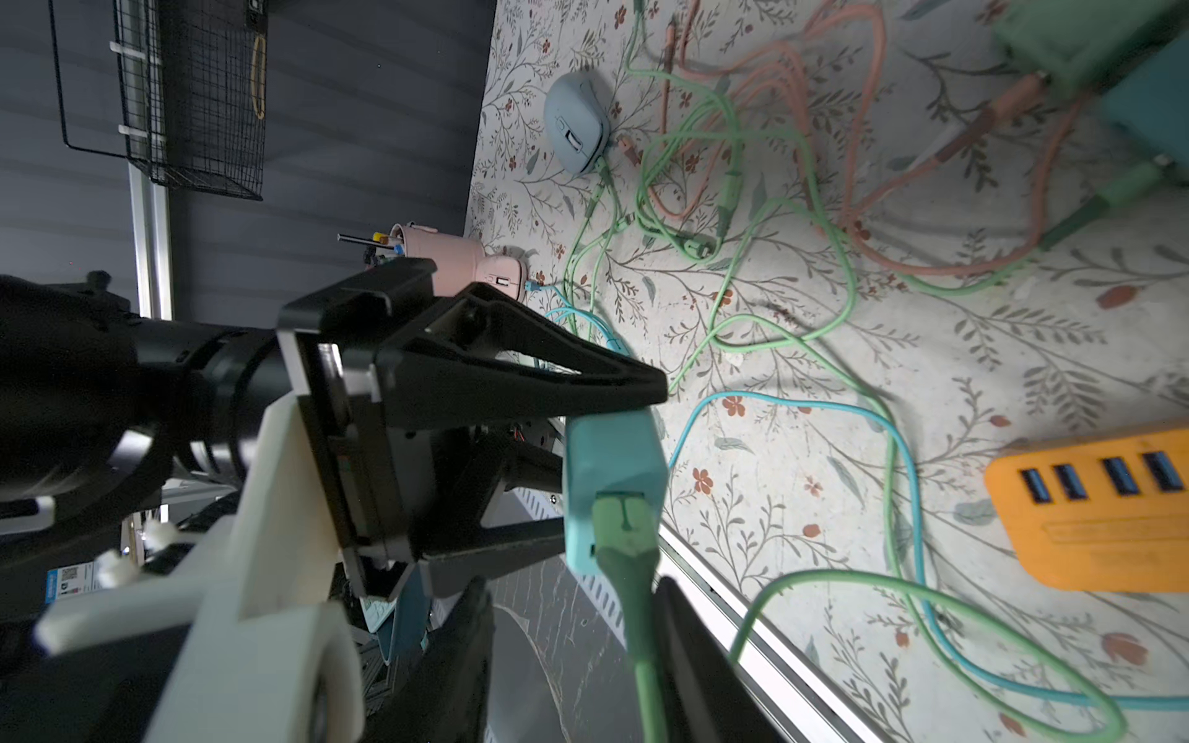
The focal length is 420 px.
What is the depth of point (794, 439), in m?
0.269
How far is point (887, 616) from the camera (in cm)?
23.0
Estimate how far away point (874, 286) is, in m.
0.234
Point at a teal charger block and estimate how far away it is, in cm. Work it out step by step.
Location: (613, 460)
Endpoints: (564, 493), (665, 490)
Span in the image = √((665 - 564)² + (493 - 490)²) = 101 px
Real span ≈ 2.6 cm
Depth = focal length · real span / span in the image = 420 · 2.6 / 101 = 10.8 cm
